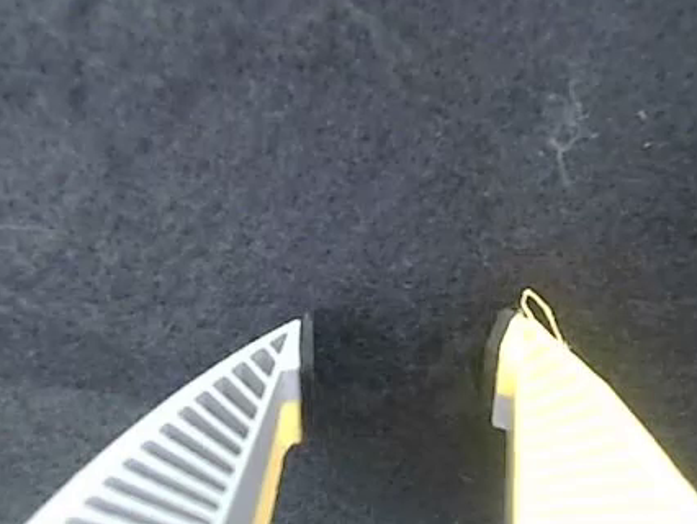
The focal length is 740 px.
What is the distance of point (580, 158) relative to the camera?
10.8 centimetres

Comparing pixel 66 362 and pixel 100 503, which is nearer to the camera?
pixel 100 503

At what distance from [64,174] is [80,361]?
31 millimetres

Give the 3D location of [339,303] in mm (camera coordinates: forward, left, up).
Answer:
(118, 1, -7)

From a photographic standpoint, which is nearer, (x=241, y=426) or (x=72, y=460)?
(x=241, y=426)

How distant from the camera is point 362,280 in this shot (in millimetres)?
116

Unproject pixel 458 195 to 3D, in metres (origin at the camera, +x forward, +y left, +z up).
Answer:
(0.111, -0.017, 0.010)

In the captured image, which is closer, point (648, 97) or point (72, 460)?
point (648, 97)

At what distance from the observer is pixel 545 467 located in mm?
89

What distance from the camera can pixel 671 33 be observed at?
10.1cm

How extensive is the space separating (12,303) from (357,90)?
65 millimetres

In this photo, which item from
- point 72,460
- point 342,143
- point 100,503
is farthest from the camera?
point 72,460

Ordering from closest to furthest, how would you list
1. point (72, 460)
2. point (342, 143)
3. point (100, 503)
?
point (100, 503) → point (342, 143) → point (72, 460)

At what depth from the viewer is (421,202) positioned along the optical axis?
0.111 meters

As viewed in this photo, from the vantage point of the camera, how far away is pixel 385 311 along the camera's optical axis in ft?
0.387

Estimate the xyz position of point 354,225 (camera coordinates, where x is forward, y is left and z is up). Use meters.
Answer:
(0.113, -0.001, 0.006)

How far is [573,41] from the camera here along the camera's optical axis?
4.03 inches

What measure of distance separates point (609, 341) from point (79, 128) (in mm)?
87

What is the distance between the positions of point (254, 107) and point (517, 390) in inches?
2.15

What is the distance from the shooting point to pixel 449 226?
11.2cm

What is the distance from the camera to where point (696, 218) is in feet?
0.360

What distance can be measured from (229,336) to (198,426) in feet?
0.083
